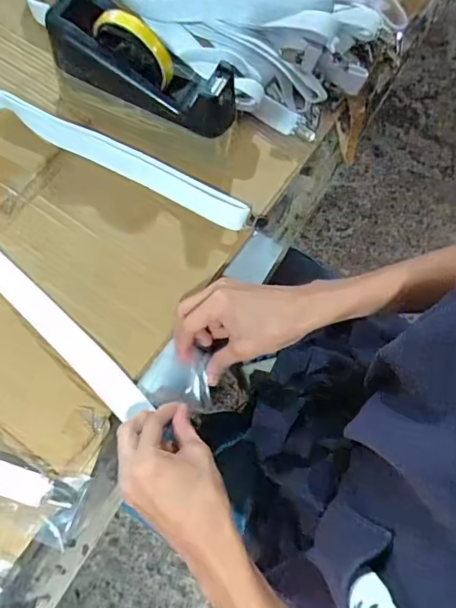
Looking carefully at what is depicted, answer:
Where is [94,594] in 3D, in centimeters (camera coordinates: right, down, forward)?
(-30.2, 65.7, 106.8)

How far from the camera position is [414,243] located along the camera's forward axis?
1.38 m

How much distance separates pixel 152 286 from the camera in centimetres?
48.1

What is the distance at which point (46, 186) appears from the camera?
0.49 metres

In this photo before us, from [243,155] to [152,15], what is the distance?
0.684 ft

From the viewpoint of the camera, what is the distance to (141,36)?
16.62 inches

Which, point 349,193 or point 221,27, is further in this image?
point 349,193

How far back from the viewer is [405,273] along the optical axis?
40.6 cm

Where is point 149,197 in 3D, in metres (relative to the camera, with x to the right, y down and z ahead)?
(-0.084, -0.114, 0.496)

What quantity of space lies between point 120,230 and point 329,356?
0.868 feet

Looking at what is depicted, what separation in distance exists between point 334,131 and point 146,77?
0.769ft

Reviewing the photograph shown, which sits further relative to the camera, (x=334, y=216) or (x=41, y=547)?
(x=334, y=216)

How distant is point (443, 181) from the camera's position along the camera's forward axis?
1.48 m

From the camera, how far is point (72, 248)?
19.05 inches

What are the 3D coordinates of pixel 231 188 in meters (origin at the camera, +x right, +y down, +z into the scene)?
(0.004, -0.131, 0.528)

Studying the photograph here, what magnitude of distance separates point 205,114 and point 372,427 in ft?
1.06

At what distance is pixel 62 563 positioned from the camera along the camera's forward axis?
0.42 m

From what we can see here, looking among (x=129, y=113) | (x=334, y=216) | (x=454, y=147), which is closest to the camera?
(x=129, y=113)

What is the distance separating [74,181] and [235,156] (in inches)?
6.93

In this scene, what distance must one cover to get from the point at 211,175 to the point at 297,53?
0.16 m

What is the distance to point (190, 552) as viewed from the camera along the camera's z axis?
35.1 centimetres

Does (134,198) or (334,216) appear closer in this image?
(134,198)

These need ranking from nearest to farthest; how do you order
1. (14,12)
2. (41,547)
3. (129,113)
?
(41,547) → (129,113) → (14,12)
